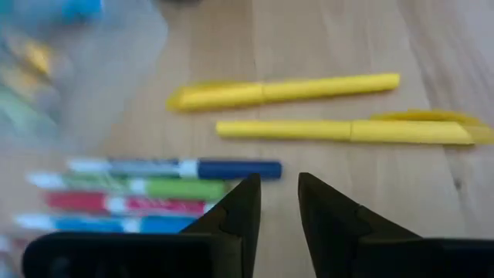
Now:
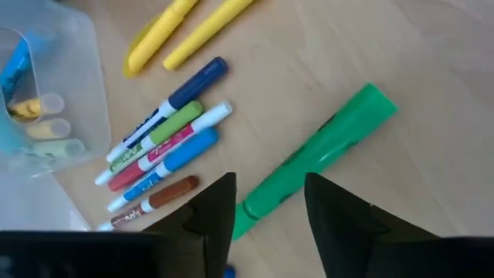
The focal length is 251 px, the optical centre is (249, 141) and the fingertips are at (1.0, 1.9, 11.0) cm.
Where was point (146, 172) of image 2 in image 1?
[108, 214]
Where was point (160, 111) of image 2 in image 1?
[179, 166]
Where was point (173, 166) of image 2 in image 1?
[148, 230]
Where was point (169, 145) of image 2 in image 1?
[163, 207]
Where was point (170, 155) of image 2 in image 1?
[155, 218]
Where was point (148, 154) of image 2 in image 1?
[128, 199]
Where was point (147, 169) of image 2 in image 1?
[113, 213]
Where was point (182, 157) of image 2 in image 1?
[167, 228]
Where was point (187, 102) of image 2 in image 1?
[215, 177]
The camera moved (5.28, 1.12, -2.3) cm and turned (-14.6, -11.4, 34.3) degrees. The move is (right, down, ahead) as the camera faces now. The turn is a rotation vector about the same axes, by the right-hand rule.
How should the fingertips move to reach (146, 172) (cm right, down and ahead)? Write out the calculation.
Same point in image 1: (108, 214)
Lens distortion: small
Without the rotation = (108, 214) rotated by (14.6, 11.4, -34.3) degrees = (211, 193)
Disparity in x = 211 − 146 = 65 px
Pixels from centre = 211 − 249 = -38 px
Depth = (focal length × move right − pixels from centre × move ahead) / disparity = (251 × 5.28 − (-38) × (-2.3)) / 65 = (1325.28 − 87.4) / 65 = 1237.88 / 65 = 19.0 cm
Right of the camera = (x − centre x) × depth / focal length = (146 − 249) × 19.0 / 251 = -7.8 cm
Down from the camera = (y − centre y) × depth / focal length = (172 − 141) × 19.0 / 251 = 2.3 cm
Offset = (right, down, depth) − fingertips = (-7.8, 2.3, 19.0) − (1.0, 1.9, 11.0) = (-8.8, 0.4, 8.0) cm
Between the fingers? no
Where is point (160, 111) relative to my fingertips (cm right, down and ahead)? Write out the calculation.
Same point in image 1: (179, 166)
Lens distortion: small
Without the rotation = (179, 166) rotated by (14.6, 11.4, -34.3) degrees = (235, 125)
Disparity in x = 235 − 160 = 75 px
Pixels from centre = 235 − 249 = -14 px
Depth = (focal length × move right − pixels from centre × move ahead) / disparity = (251 × 5.28 − (-14) × (-2.3)) / 75 = (1325.28 − 32.2) / 75 = 1293.08 / 75 = 17.2 cm
Right of the camera = (x − centre x) × depth / focal length = (160 − 249) × 17.2 / 251 = -6.1 cm
Down from the camera = (y − centre y) × depth / focal length = (111 − 141) × 17.2 / 251 = -2.1 cm
Offset = (right, down, depth) − fingertips = (-6.1, -2.1, 17.2) − (1.0, 1.9, 11.0) = (-7.1, -4.0, 6.2) cm
Between the fingers? no
